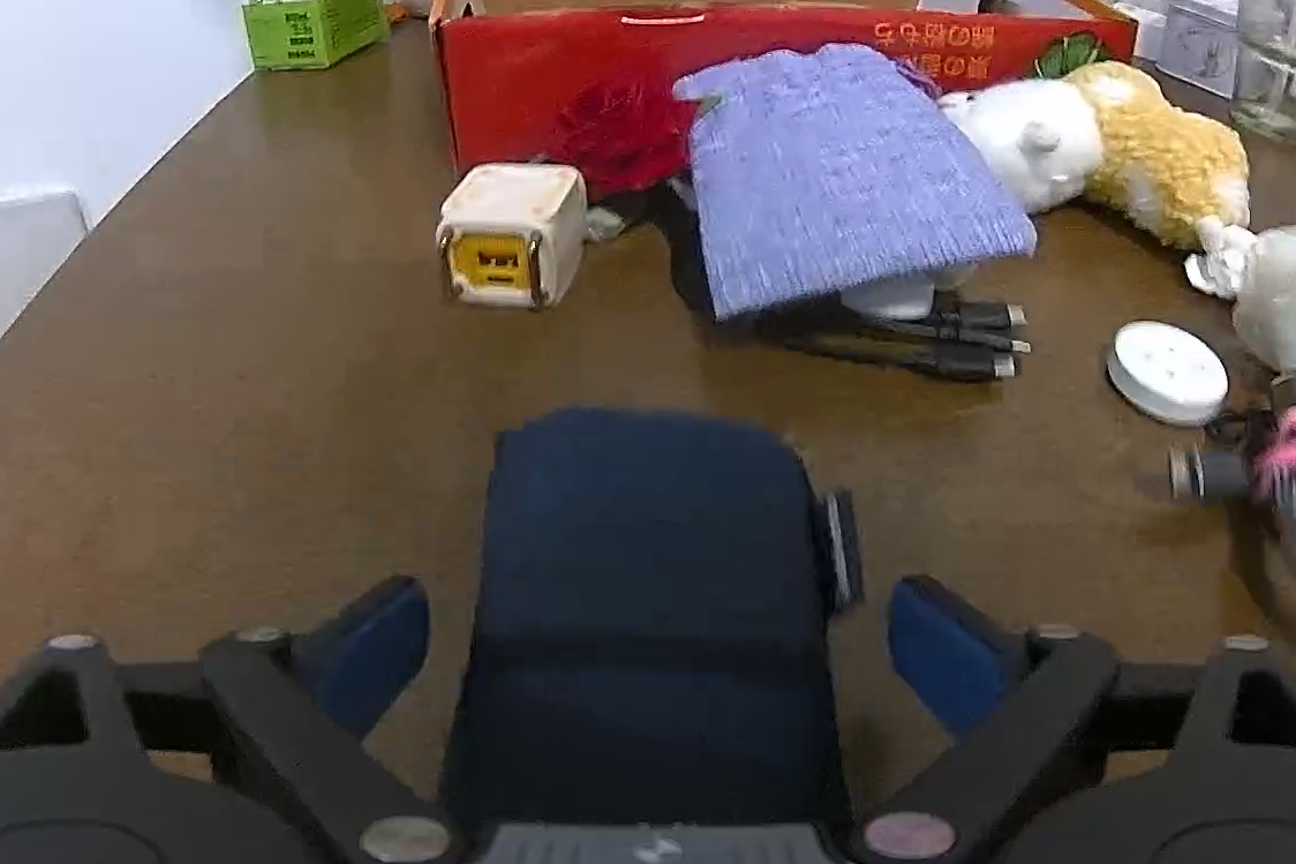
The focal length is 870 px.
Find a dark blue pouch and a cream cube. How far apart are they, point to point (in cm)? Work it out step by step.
Dark blue pouch: pixel (655, 596), depth ≈ 13.1 cm
Cream cube: pixel (513, 235), depth ≈ 25.2 cm
Gap in the image plane ≈ 8.7 cm
Depth gap = 25.2 - 13.1 = 12.1 cm
Total distance = √(gap in the image plane² + depth gap²) = √(8.7² + 12.1²) = 14.9 cm
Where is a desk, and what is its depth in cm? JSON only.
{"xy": [234, 389], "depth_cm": 23.8}
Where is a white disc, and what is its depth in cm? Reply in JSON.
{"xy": [1168, 372], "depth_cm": 22.3}
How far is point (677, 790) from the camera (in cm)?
11.5
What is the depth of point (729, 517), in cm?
13.8
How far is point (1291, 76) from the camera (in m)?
0.397
